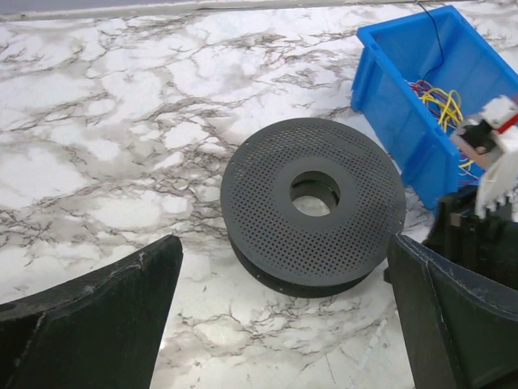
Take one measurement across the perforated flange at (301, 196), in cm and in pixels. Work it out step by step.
Actual size ≈ 19.5 cm
Edges: (246, 141), (373, 268)
Apparent size = √((373 − 246)² + (268 − 141)²) = 180 px
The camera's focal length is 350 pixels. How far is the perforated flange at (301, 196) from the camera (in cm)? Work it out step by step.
Depth = focal length × actual size / apparent size = 350 × 19.5 / 180 = 37.9 cm
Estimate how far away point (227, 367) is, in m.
0.353
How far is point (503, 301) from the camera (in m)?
0.078
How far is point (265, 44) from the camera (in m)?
0.563
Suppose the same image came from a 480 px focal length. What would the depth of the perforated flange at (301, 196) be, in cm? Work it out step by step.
Depth = focal length × actual size / apparent size = 480 × 19.5 / 180 = 52.0 cm
